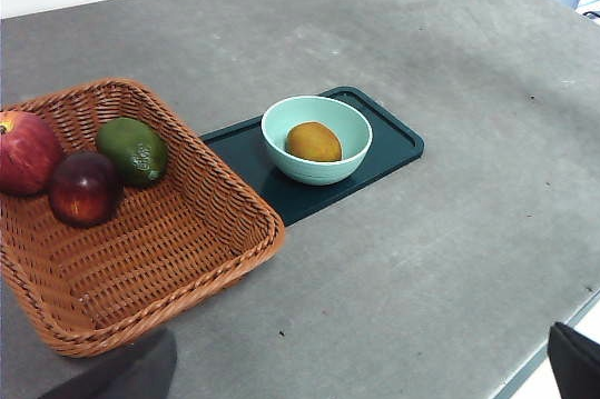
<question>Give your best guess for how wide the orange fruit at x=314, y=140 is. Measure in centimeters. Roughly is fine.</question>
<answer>6 centimeters</answer>
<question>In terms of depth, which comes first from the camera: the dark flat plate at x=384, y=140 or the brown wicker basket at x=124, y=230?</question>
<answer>The brown wicker basket</answer>
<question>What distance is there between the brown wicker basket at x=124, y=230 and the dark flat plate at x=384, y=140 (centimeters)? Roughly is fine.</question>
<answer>32 centimeters</answer>
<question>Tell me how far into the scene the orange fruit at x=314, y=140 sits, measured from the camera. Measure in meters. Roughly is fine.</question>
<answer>0.55 meters</answer>
